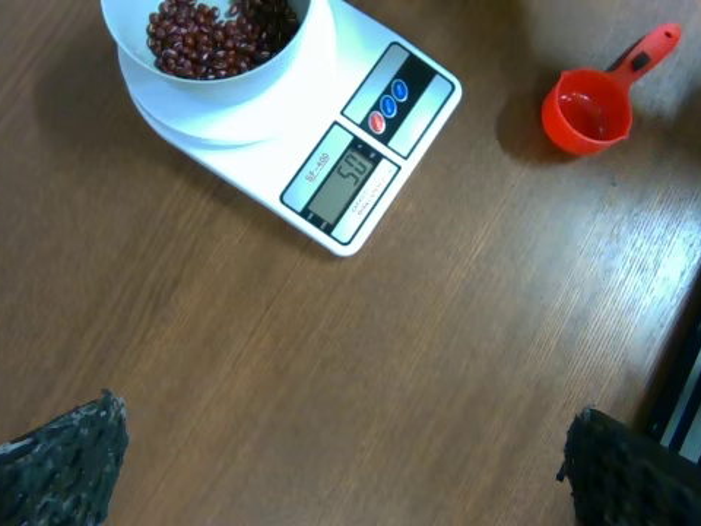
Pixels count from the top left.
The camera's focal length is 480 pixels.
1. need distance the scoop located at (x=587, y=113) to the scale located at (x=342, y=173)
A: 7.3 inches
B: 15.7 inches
A
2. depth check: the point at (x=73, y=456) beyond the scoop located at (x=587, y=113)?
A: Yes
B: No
B
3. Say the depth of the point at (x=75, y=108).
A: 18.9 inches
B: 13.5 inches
B
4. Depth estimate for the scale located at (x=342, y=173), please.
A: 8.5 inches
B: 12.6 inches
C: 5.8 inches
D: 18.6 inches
B
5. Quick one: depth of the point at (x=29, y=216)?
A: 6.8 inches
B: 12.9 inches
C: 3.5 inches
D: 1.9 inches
B
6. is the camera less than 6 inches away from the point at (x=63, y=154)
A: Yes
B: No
B
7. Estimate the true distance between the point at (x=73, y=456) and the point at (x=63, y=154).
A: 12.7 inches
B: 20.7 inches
A
